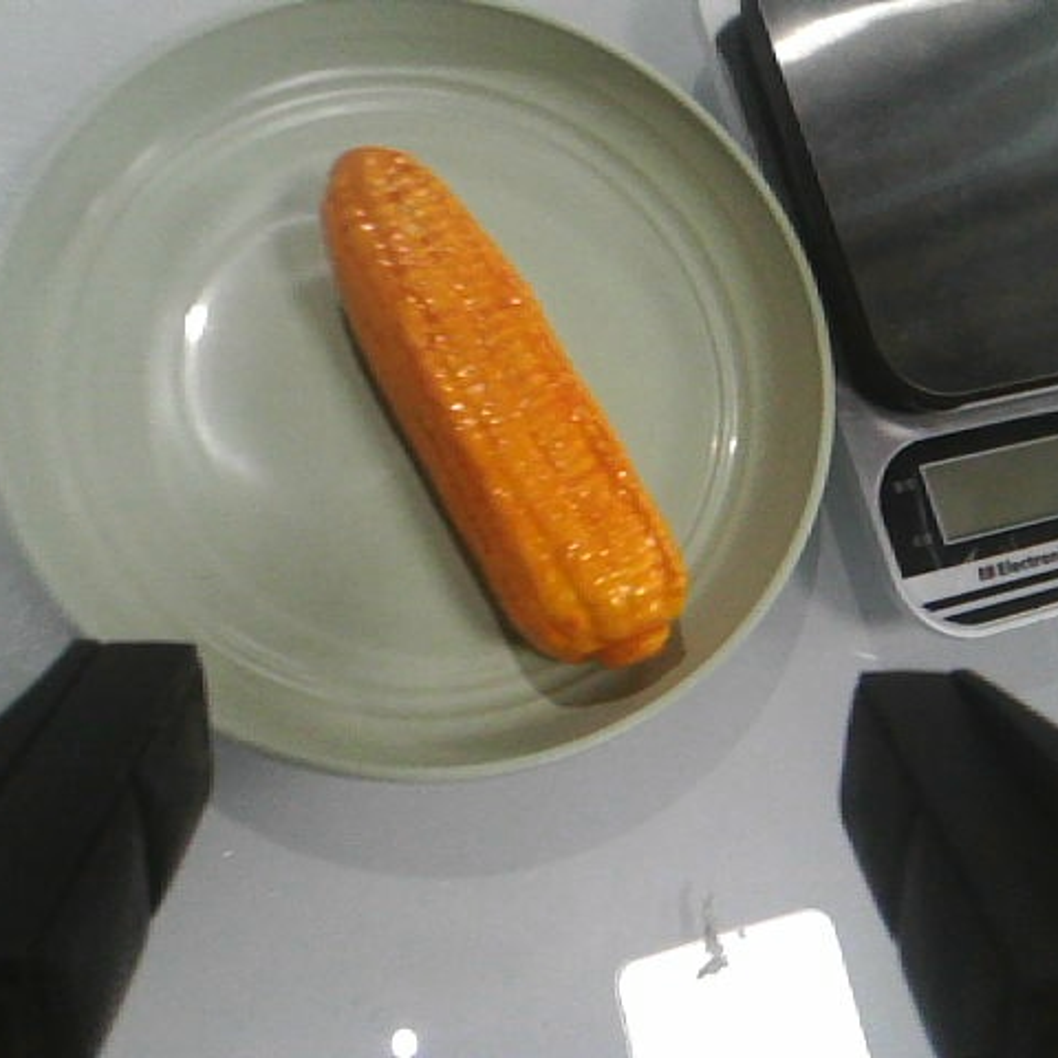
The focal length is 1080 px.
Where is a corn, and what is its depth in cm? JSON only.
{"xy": [494, 408], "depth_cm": 23.6}
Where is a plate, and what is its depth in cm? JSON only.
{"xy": [139, 441], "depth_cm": 25.3}
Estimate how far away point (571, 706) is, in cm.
24.7
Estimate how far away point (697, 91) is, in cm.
33.0
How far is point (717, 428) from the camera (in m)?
0.285
